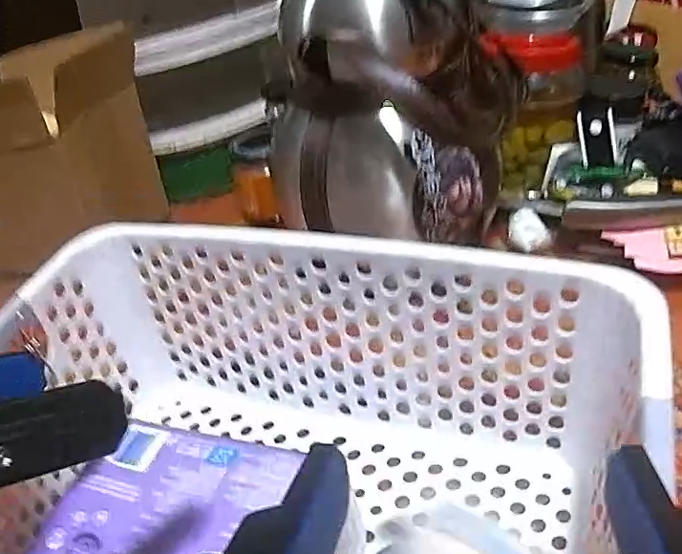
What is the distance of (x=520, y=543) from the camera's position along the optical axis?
0.242 m

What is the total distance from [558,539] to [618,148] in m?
0.318

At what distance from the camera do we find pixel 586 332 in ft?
0.752

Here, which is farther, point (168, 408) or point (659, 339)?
point (168, 408)

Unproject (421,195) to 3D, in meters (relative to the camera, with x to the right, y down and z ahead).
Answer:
(0.047, -0.049, 0.345)

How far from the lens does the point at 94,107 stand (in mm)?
451

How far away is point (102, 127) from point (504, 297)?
383 mm

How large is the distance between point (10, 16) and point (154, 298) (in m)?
0.906

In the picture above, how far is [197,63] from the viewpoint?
525 mm

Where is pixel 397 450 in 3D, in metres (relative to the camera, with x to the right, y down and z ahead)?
(0.028, 0.092, 0.302)

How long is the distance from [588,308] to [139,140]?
0.434 meters

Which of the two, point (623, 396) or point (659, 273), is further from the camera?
point (659, 273)

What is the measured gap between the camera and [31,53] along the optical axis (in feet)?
1.705

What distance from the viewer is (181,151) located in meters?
0.568

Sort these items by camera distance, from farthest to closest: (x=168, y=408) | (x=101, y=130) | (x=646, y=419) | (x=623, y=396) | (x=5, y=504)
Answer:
(x=101, y=130)
(x=168, y=408)
(x=5, y=504)
(x=623, y=396)
(x=646, y=419)

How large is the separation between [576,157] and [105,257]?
35.5 centimetres

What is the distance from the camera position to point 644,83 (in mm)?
480

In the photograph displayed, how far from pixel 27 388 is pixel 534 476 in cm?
23.4

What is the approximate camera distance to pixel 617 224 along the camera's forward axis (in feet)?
1.302

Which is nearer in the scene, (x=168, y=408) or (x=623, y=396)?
(x=623, y=396)

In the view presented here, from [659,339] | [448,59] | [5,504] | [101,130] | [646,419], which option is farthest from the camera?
[101,130]

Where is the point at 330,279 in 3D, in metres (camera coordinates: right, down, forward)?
(-0.005, 0.001, 0.276)

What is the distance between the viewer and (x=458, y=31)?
31.2 centimetres
